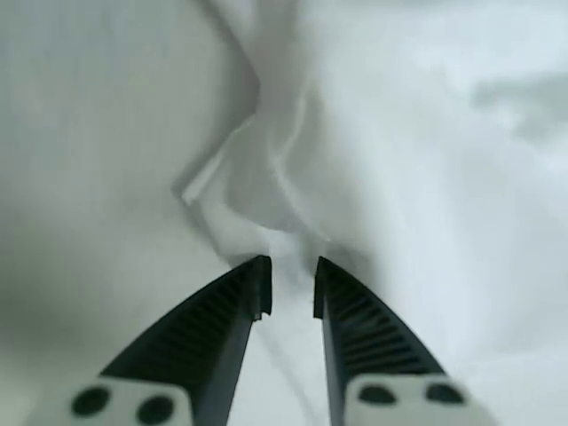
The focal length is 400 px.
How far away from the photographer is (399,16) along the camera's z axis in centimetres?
11.6

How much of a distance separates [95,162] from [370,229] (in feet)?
0.29

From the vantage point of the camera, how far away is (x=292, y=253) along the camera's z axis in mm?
136

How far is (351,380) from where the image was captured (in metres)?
0.08

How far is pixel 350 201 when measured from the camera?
0.13 meters

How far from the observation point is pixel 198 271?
0.448 ft

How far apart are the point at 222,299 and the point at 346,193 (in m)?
0.05

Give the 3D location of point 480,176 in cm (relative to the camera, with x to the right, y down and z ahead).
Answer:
(6.1, -1.2, 13.1)

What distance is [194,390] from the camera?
0.260 feet

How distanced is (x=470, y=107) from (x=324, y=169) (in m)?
0.05

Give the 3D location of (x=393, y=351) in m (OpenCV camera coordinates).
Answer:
(0.023, 0.031, 0.091)

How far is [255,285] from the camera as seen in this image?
0.12 m

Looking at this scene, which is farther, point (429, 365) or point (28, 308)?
point (28, 308)

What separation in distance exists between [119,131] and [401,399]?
0.346ft

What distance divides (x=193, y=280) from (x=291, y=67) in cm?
7.6

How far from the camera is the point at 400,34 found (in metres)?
0.12

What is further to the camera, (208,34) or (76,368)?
(76,368)

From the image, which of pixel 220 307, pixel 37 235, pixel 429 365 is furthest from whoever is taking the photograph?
pixel 37 235

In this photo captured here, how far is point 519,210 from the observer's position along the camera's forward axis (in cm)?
13.5

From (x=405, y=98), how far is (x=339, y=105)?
0.02 meters

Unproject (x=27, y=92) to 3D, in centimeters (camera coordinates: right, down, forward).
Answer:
(-7.8, -3.6, 11.9)

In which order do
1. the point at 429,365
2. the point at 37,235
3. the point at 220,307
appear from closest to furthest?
the point at 429,365 → the point at 220,307 → the point at 37,235

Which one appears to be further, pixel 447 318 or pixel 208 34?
pixel 447 318
